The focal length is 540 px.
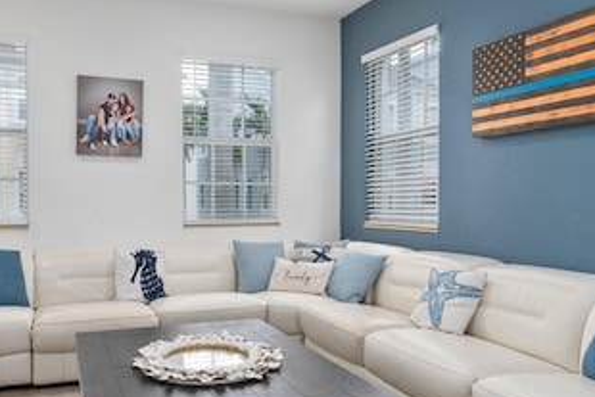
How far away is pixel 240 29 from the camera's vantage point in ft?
15.7

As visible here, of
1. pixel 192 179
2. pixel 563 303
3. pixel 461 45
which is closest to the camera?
pixel 563 303

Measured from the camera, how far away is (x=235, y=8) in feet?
15.6

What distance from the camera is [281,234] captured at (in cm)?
497

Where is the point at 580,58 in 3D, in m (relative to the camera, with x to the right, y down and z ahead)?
(1.40, -0.70, 3.00)

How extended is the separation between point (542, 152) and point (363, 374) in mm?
1603

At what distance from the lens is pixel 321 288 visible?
4.16 metres

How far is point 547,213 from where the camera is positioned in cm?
324

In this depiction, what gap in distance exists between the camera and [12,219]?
3906mm

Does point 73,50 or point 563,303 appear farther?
point 73,50

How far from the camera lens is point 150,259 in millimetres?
3968

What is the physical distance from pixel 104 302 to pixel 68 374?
26.2 inches

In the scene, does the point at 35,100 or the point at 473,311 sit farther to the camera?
the point at 35,100

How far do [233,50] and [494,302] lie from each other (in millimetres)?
2986

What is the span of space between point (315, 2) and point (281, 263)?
7.35ft

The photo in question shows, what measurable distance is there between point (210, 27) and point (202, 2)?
211 mm

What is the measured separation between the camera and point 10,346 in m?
3.07

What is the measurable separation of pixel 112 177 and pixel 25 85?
949 mm

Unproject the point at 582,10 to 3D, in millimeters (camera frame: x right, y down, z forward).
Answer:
(1412, -945, 3011)

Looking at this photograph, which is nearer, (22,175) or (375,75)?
(22,175)

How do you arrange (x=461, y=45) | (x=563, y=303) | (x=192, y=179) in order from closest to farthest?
(x=563, y=303) < (x=461, y=45) < (x=192, y=179)

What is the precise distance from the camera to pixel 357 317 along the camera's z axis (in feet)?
11.0

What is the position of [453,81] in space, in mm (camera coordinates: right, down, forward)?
(1032, -789, 3912)
